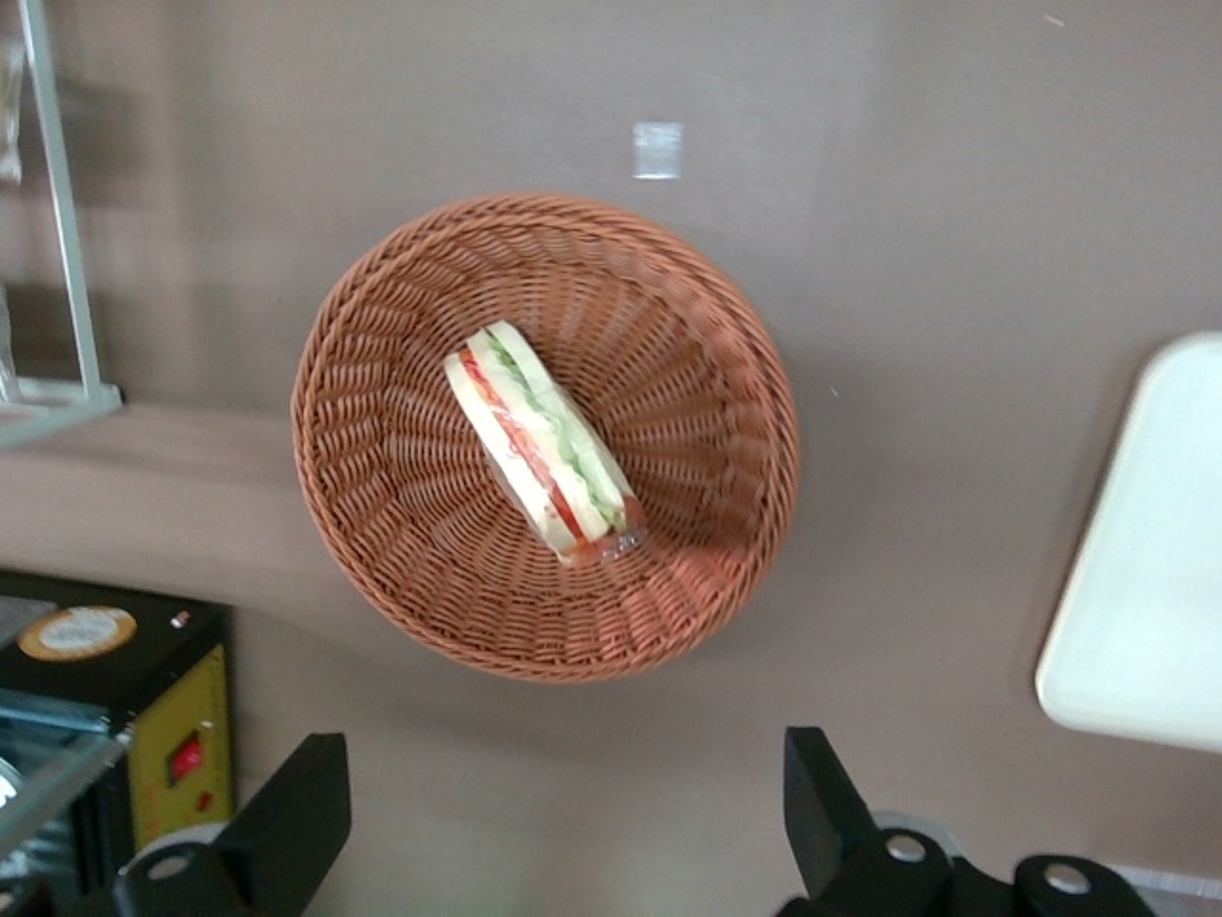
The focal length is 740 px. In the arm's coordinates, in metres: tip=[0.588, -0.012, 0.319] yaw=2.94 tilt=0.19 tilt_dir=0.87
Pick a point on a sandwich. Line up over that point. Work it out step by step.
Sandwich: pixel (547, 469)
Where the gripper would land: (638, 391)
Gap right in the image ~ -0.042 m
Gap up in the image ~ -0.019 m
Image right, in the arm's axes = (cos(yaw), sin(yaw)) = (cos(2.94), sin(2.94)) = (-0.980, 0.200)
Image up, in the arm's axes = (-sin(yaw), cos(yaw)) = (-0.200, -0.980)
Move = gap right * image right + gap up * image up = -0.042 * (-0.980, 0.200) + (-0.019) * (-0.200, -0.980) = (0.045, 0.010) m
Goal = tip + move = (0.588, -0.012) + (0.045, 0.010) = (0.633, -0.002) m
Length of the move = sqrt(0.045**2 + 0.010**2) = 0.046 m
Lined up to begin with (within 0.02 m)? 0.046 >= 0.02, so no
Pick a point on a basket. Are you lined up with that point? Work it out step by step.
Basket: pixel (382, 554)
Where the gripper would land: (638, 391)
Gap right in the image ~ -0.164 m
Gap up in the image ~ -0.103 m
Image right, in the arm's axes = (cos(yaw), sin(yaw)) = (cos(2.94), sin(2.94)) = (-0.980, 0.200)
Image up, in the arm's axes = (-sin(yaw), cos(yaw)) = (-0.200, -0.980)
Move = gap right * image right + gap up * image up = -0.164 * (-0.980, 0.200) + (-0.103) * (-0.200, -0.980) = (0.181, 0.068) m
Goal = tip + move = (0.588, -0.012) + (0.181, 0.068) = (0.769, 0.056) m
Length of the move = sqrt(0.181**2 + 0.068**2) = 0.193 m
Lined up (within 0.02 m)? 0.193 >= 0.02, so no
